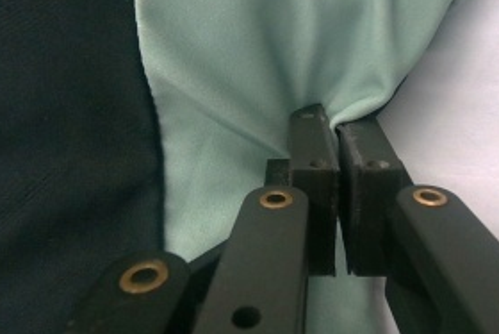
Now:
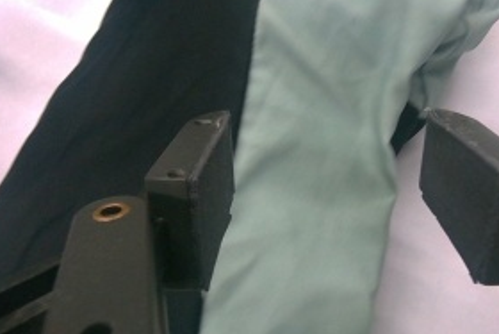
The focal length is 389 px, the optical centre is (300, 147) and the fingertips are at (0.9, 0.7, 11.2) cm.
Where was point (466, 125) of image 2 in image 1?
[356, 123]
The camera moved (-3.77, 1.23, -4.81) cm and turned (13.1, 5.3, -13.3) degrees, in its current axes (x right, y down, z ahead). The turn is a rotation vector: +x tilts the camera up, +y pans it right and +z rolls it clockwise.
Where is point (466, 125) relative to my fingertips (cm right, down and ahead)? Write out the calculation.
Same point in image 1: (356, 123)
Lens distortion: small
Without the rotation = (356, 123) rotated by (-13.1, -5.3, 13.3) degrees = (314, 221)
Disparity in x = 314 - 466 = -152 px
Pixels from centre = 314 - 300 = 14 px
Depth = (focal length * move right - pixels from centre * move ahead) / disparity = (389 * (-3.77) - 14 * (-4.81)) / (-152) = (-1466.53 - (-67.34)) / (-152) = -1399.19 / (-152) = 9.2 cm
Right of the camera = (x - centre x) * depth / focal length = (466 - 300) * 9.2 / 389 = 3.9 cm
Down from the camera = (y - centre y) * depth / focal length = (125 - 147) * 9.2 / 389 = -0.5 cm
Offset = (right, down, depth) - fingertips = (3.9, -0.5, 9.2) - (0.9, 0.7, 11.2) = (3.0, -1.2, -2.0) cm
Would closing now pinch that exact spot? maybe
